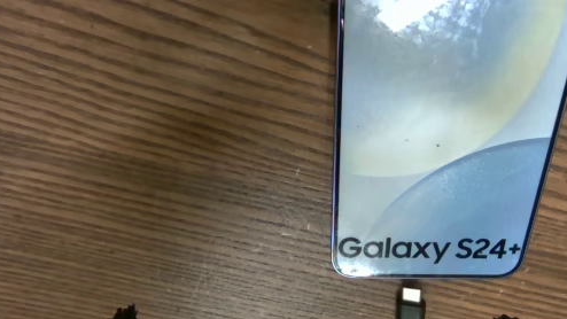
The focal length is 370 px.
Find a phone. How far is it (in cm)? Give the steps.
Pixel: (455, 67)
Endpoints: (335, 134), (555, 140)
Size in the image = √((555 − 335)² + (140 − 134)²) = 220 px
Real size ≈ 7.5 cm
Depth = focal length × real size / size in the image = 370 × 7.5 / 220 = 12.6 cm
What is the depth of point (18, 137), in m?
0.13
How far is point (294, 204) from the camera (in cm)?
14.5
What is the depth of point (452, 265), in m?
0.15
